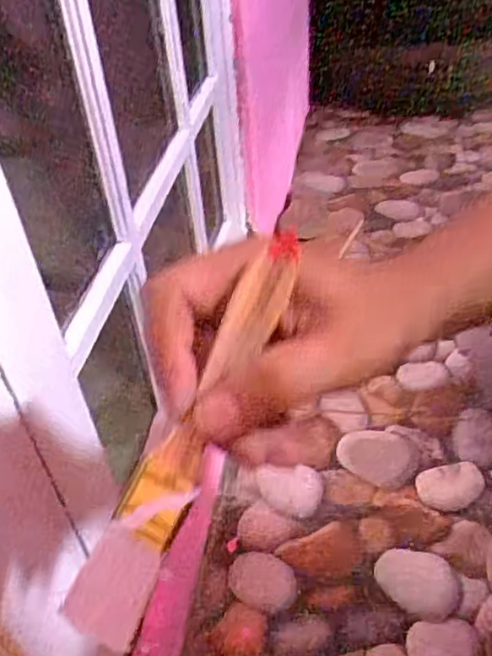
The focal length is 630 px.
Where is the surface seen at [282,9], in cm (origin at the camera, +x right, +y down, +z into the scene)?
(5.3, -47.2, 94.9)

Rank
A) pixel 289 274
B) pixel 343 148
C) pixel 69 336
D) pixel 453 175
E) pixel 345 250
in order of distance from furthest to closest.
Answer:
1. pixel 343 148
2. pixel 453 175
3. pixel 345 250
4. pixel 69 336
5. pixel 289 274

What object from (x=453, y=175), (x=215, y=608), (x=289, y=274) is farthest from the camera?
(x=453, y=175)

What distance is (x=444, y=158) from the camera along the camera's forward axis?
4.555 feet

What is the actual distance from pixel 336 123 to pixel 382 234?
0.37 metres

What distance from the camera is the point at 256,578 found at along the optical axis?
28.44 inches

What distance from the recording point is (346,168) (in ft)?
4.71

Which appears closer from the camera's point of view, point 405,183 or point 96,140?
point 96,140

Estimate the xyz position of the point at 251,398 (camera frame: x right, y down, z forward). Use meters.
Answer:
(0.002, 0.024, 0.217)

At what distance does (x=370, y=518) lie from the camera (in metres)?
0.77

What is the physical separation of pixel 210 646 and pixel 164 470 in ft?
1.74

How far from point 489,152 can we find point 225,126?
0.79 m

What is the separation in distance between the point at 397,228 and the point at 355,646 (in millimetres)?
790

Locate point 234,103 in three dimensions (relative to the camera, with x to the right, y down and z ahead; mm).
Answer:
(-16, -300, 850)

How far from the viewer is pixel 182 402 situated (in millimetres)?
227

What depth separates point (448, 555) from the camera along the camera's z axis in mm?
746

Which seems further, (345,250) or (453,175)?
(453,175)

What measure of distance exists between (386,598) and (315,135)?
1.02m

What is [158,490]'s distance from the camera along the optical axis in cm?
22.8

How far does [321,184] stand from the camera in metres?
1.36

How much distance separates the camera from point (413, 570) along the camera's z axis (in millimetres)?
735

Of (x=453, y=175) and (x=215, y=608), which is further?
(x=453, y=175)

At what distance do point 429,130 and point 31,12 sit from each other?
1.25 metres
